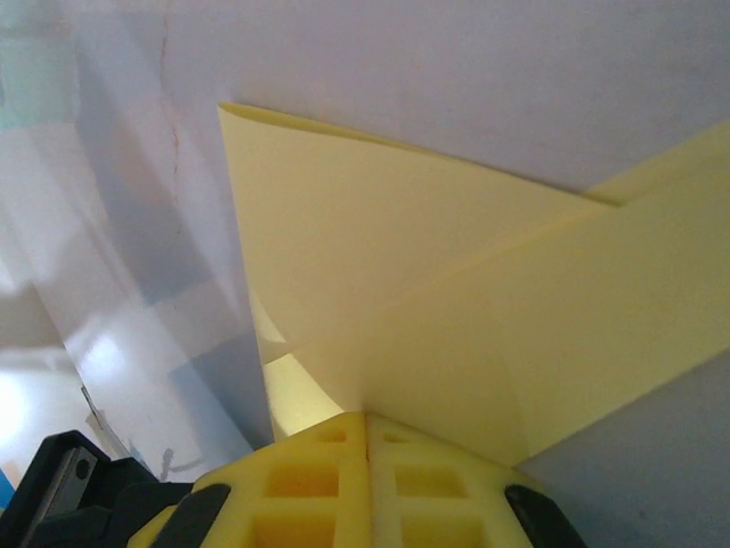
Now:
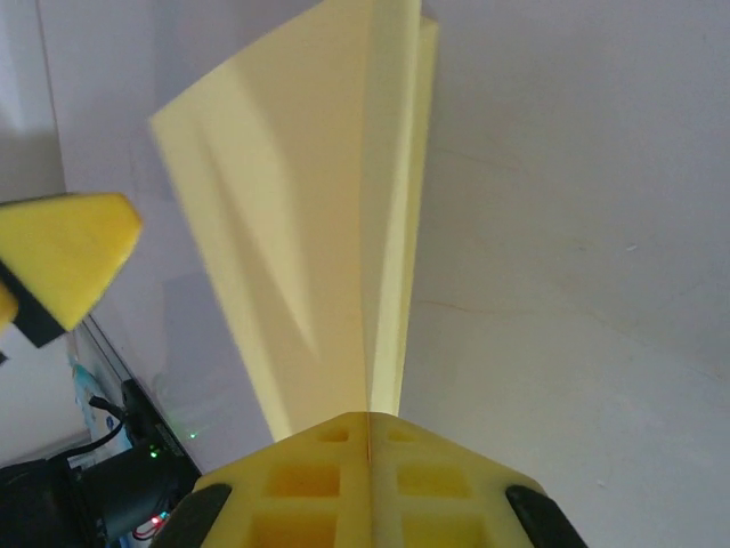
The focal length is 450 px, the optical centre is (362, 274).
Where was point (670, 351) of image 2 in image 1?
[212, 364]
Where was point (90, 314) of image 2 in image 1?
[104, 418]
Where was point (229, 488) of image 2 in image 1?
on the gripper
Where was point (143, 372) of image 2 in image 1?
[137, 456]
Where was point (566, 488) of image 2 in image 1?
hidden
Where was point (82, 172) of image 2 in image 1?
[52, 310]
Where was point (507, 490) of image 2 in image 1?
on the gripper
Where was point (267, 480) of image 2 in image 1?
on the gripper
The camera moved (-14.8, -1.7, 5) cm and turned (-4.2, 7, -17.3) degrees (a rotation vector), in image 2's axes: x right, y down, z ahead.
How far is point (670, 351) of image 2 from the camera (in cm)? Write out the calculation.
In image 1: (212, 364)
Lens distortion: small
With the camera's turn undone = (212, 364) rotated by (4.2, -7, 17.3) degrees = (134, 275)
Parallax in x = 134 - 670 = -536 px
Pixels from centre = 134 - 362 = -228 px
Depth = (focal length × move right - pixels from centre × move ahead) / parallax = (450 × (-14.8) - (-228) × 5) / (-536) = (-6660 - (-1140)) / (-536) = -5520 / (-536) = 10.3 cm
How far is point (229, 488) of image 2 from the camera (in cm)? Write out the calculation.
In image 1: it moves with the camera, so can't triangulate
Depth ≈ 6.3 cm
